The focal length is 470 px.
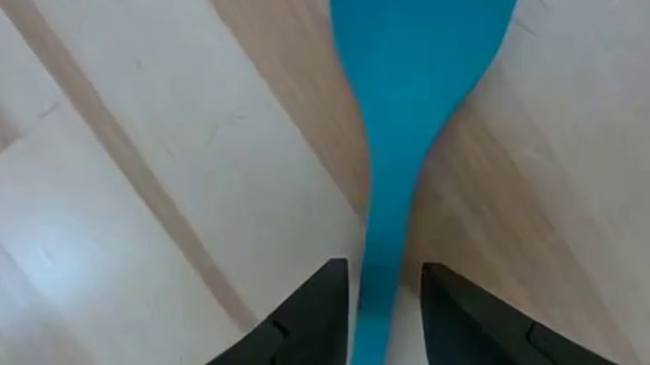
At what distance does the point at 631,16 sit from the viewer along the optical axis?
0.092 meters

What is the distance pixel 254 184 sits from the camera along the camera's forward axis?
4.48 inches

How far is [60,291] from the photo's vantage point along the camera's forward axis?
0.131 m

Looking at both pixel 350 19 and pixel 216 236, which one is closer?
pixel 350 19

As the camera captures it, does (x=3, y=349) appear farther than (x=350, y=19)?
Yes

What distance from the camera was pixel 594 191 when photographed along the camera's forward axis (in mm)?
99

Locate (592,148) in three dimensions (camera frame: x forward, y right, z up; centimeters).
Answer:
(9.8, 5.7, 0.7)

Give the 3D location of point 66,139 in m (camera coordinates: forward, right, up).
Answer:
(0.121, -0.065, 0.011)

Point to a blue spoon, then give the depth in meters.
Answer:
(422, 38), 0.094 meters

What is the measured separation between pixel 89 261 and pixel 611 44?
0.134 metres

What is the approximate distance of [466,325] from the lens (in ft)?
0.241

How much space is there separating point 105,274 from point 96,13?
0.066m

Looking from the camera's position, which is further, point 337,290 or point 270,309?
point 270,309

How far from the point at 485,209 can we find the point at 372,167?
2.7cm

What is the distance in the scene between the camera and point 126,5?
11.1 centimetres

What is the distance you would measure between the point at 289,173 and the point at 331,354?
0.164 feet

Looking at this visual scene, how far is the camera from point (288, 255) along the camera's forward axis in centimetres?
11.5

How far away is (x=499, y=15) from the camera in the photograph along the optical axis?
9.1cm
